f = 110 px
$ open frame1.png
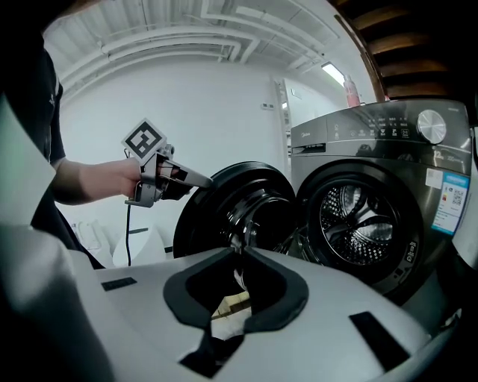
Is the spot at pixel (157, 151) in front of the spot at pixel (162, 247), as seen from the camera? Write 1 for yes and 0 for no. 1
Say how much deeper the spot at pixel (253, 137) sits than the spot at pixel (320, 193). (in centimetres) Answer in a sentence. Depth difference is 105.2 cm.
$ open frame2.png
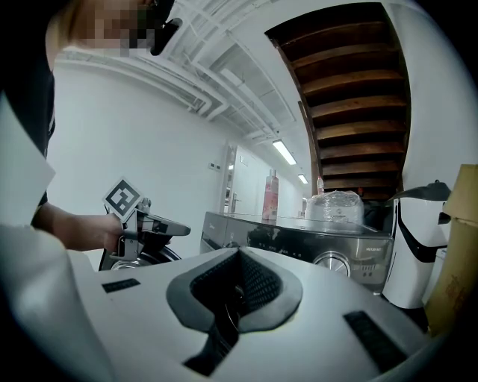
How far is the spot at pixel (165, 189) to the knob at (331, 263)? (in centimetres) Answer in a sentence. It's about 148.9 cm.
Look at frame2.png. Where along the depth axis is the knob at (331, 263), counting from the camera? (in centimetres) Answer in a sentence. The depth is 12.5 cm.
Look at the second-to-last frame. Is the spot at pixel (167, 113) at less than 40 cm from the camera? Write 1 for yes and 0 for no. 0
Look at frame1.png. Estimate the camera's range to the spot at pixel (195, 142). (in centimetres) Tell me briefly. About 118.6 cm from the camera.
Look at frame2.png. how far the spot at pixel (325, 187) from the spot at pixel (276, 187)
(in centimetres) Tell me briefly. Estimated: 160.9 cm.
